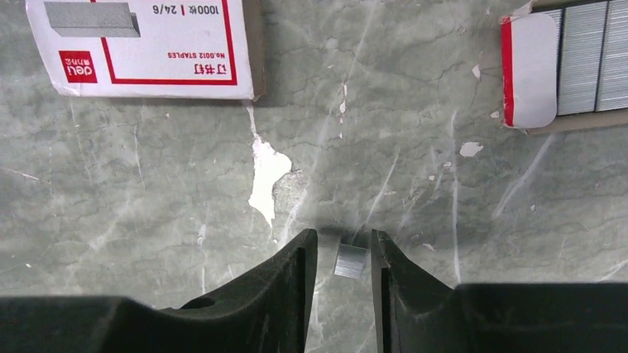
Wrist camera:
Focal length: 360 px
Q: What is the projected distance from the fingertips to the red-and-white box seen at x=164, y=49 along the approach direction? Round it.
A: 3 cm
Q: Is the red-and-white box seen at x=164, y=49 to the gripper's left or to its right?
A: Left
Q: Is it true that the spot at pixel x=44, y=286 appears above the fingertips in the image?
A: No
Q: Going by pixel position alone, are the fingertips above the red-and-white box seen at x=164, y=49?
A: No
